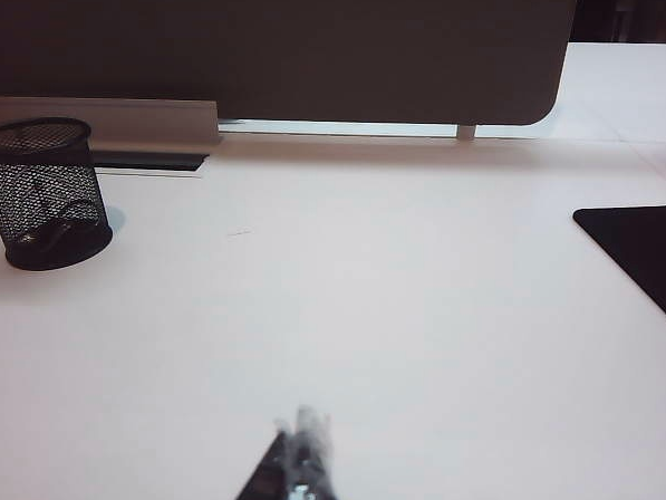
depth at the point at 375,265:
41.4 cm
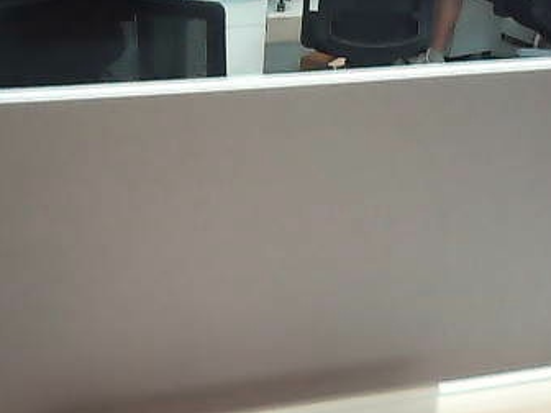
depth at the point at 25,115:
48.6 cm
